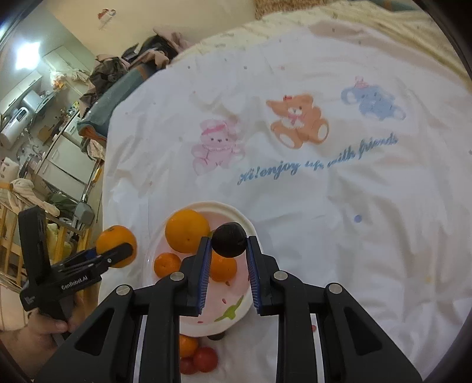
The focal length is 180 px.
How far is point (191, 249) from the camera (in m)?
0.239
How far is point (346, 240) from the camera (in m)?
0.172
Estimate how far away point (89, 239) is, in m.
1.133
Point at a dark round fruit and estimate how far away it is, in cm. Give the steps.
Position in the image: (229, 239)
Edges: (211, 240), (246, 240)
Size in the image = 246 - 211 = 35 px
True size ≈ 2.4 cm
Distance = focal length * true size / size in the image = 180 * 2.4 / 35 = 12.3 cm
